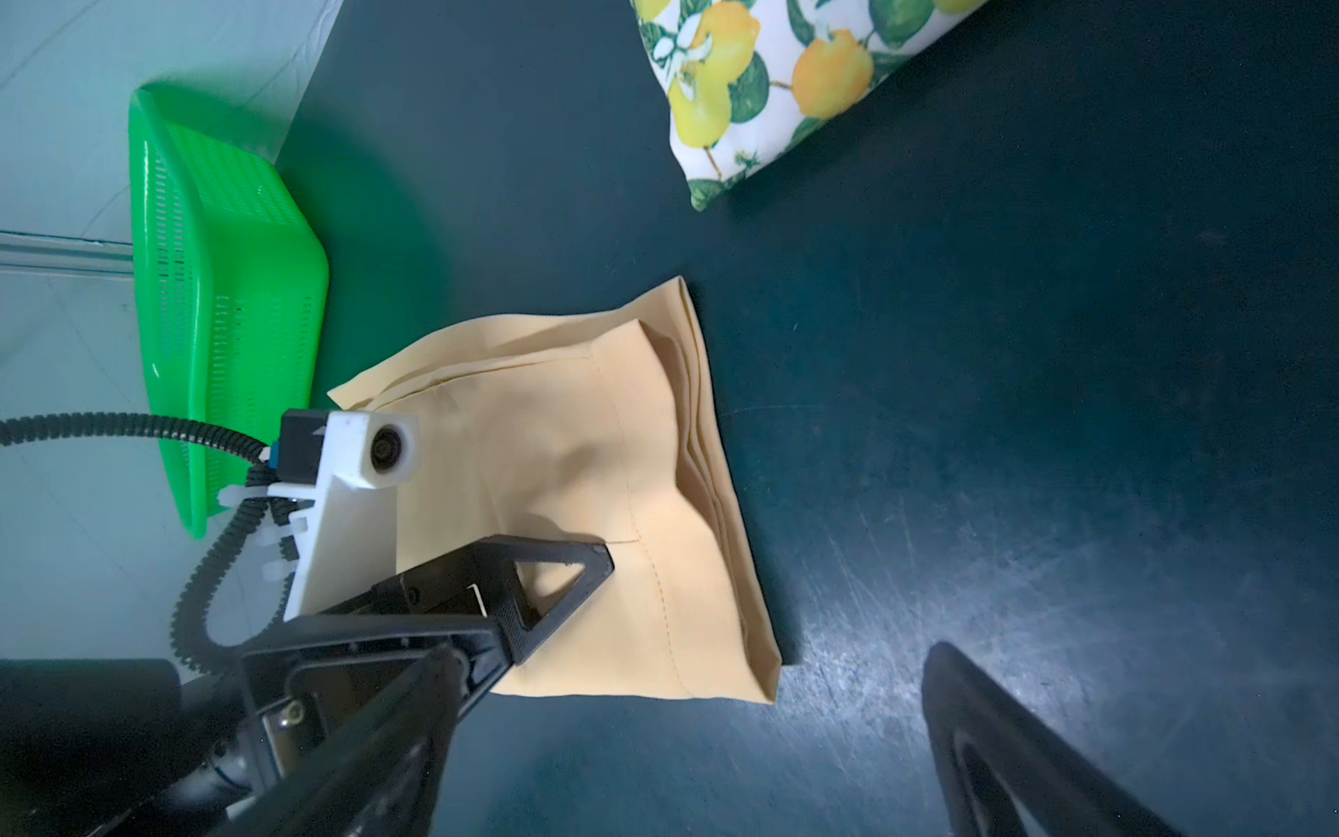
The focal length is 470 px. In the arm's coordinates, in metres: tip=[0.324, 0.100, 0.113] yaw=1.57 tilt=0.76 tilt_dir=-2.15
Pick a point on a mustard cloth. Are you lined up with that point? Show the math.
Mustard cloth: at (569, 446)
Spot straight below the gripper: (850, 534)
Offset right in the image: about -0.148 m
Offset up in the image: about 0.018 m
Image right, in the arm's axes = (cos(yaw), sin(yaw)) = (cos(1.57), sin(1.57)) = (0.001, 1.000)
Image up, in the arm's axes = (-sin(yaw), cos(yaw)) = (-1.000, 0.001)
Move = offset right * image right + offset up * image up = -0.148 * (0.001, 1.000) + 0.018 * (-1.000, 0.001) = (-0.018, -0.148) m
Goal = tip + move = (0.324, 0.100) + (-0.018, -0.148) = (0.306, -0.048) m
Distance to move = sqrt((-0.018)^2 + (-0.148)^2) = 0.149 m
Lined up (within 0.02 m)? 0.149 >= 0.02, so no
